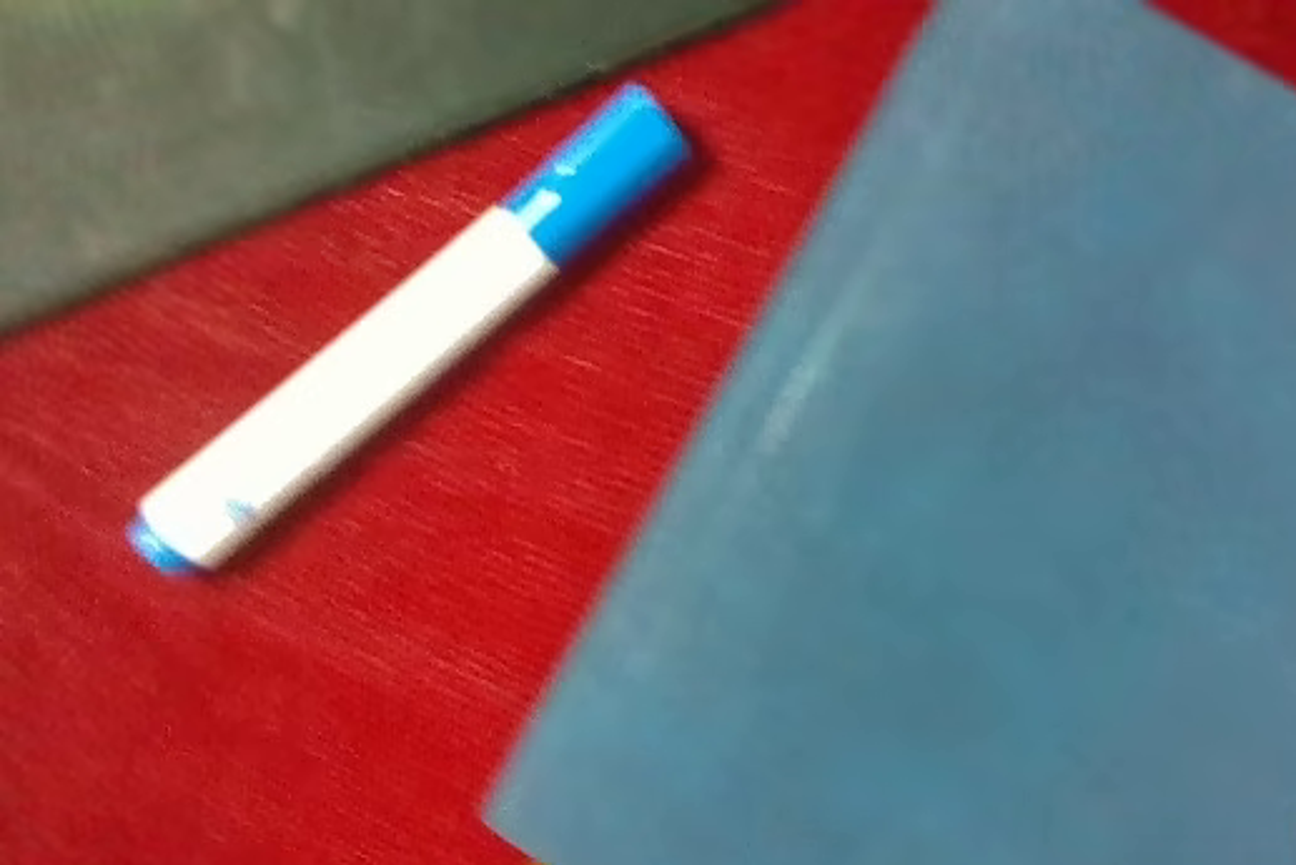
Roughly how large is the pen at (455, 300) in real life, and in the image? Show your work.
Physical size ≈ 14.3 cm
Edges: (149, 560), (673, 116)
Size in pixels = √((673 − 149)² + (560 − 116)²) = 687 px
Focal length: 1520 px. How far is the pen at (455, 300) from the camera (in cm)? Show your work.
Depth = focal length × physical size ÷ size in pixels = 1520 × 14.3 ÷ 687 = 31.6 cm
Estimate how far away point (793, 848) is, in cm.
31.4
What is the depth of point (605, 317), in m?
0.329
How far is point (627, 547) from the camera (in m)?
0.329
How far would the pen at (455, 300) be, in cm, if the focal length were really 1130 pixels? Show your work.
Depth = focal length × physical size ÷ size in pixels = 1130 × 14.3 ÷ 687 = 23.5 cm
